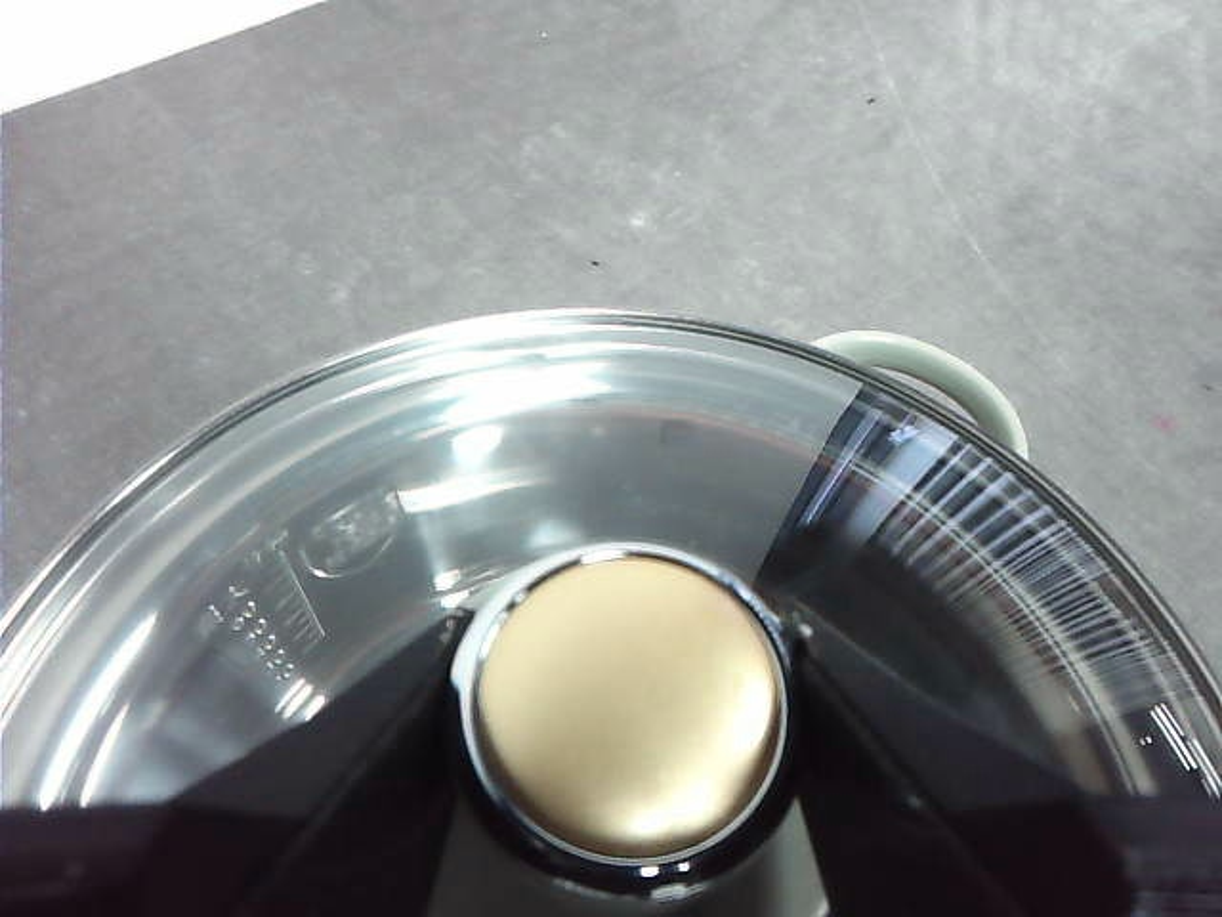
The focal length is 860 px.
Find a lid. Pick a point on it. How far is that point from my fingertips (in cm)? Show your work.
Where the fingertips would meet: at (632, 668), depth ≈ 12.3 cm
Lid: at (863, 558), depth ≈ 21.0 cm
Forward = object depth - fingertip depth = 21.0 - 12.3 = 8.7 cm
Right of the fingertips ≈ 5.7 cm
Down from the fingertips ≈ -0.6 cm
Distance = sqrt(forward^2 + right^2 + down^2) = sqrt(8.7^2 + 5.7^2 + (-0.6)^2) = 10.4 cm
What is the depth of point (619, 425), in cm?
20.5
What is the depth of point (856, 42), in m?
0.557
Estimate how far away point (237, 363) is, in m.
0.380
